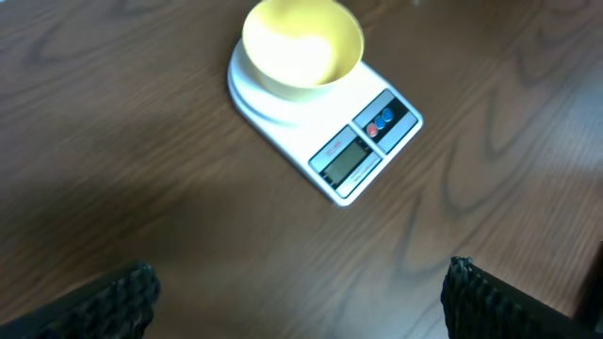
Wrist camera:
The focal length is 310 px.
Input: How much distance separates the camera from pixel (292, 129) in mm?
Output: 331
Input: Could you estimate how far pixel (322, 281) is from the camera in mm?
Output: 300
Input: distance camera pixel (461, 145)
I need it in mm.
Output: 376
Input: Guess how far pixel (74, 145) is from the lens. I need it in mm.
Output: 321
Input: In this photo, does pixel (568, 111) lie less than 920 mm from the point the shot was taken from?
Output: Yes.
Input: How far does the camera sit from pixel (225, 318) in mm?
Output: 278
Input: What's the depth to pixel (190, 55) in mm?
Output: 378
